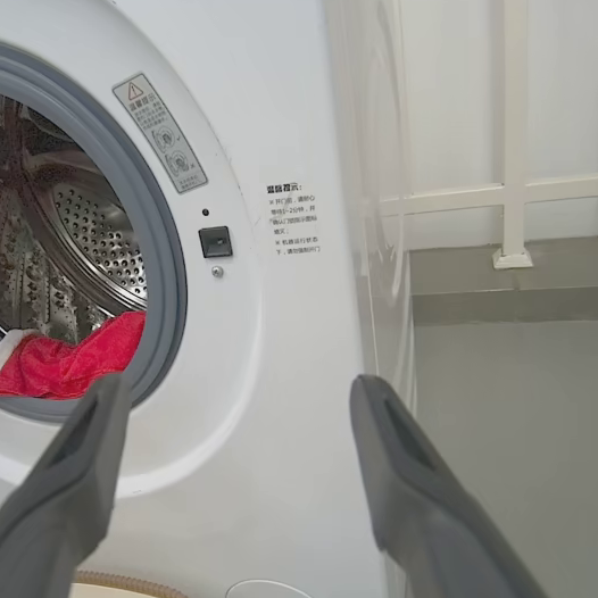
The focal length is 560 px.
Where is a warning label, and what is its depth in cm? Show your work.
Position in the image: (134, 92)
Opposite edges: (127, 80), (196, 187)
Size in pixels = √((196 - 127)² + (187 - 80)²) = 127 px
Actual size ≈ 7.8 cm
Depth = focal length × actual size / size in pixels = 560 × 7.8 / 127 = 34.4 cm
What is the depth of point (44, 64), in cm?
35.9
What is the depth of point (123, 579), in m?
0.538
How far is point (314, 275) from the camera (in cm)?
34.0
